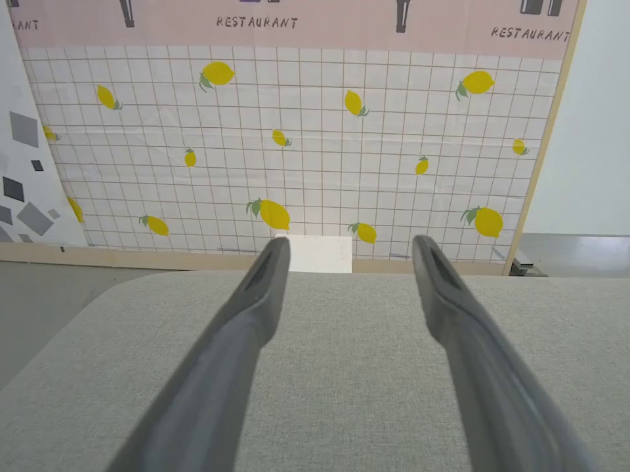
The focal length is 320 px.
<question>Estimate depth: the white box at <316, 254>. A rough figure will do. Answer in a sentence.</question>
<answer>It's roughly 0.85 m from the lens.</answer>
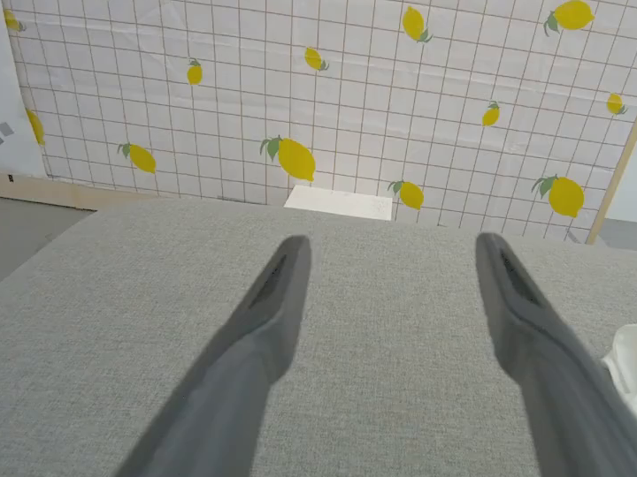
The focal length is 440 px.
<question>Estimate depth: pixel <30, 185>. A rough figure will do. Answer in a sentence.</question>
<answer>It's roughly 1.11 m from the lens.</answer>
